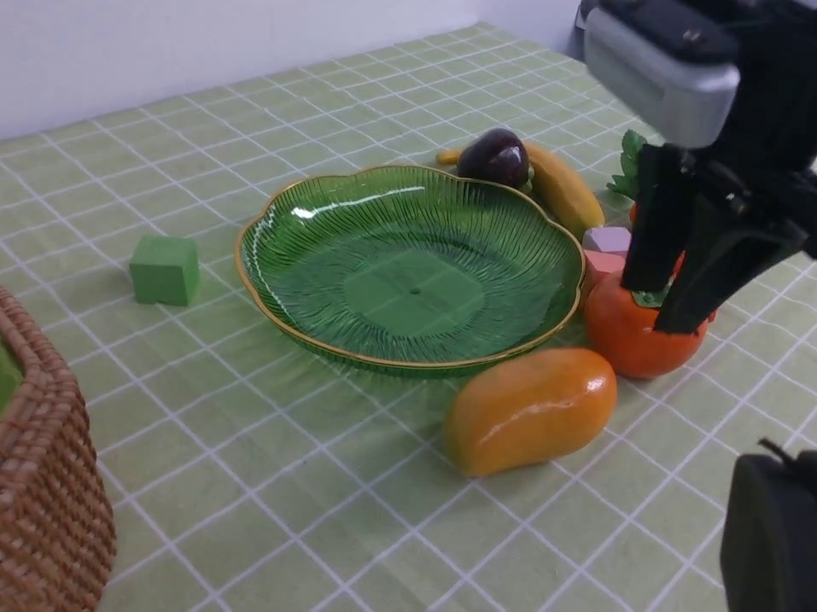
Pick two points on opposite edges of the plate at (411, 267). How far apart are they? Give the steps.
Actual span ~ 24.6 cm
Edges: (243, 229), (574, 311)
Apparent span = sqrt((574 - 243)**2 + (311 - 229)**2) = 341 px
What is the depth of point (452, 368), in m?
0.482
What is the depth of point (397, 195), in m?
0.640
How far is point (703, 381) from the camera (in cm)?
55.9
